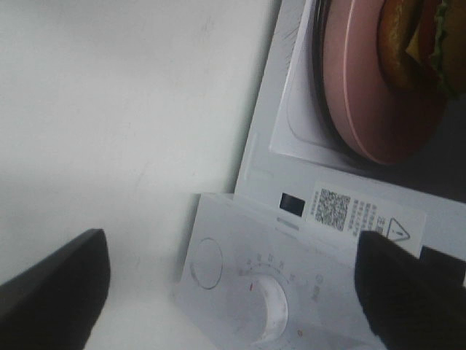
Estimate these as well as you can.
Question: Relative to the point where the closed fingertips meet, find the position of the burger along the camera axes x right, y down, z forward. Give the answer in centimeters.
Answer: (15.1, -13.3, 17.5)

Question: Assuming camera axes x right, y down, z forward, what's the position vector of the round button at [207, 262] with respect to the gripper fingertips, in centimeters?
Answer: (-2.0, 4.6, 16.0)

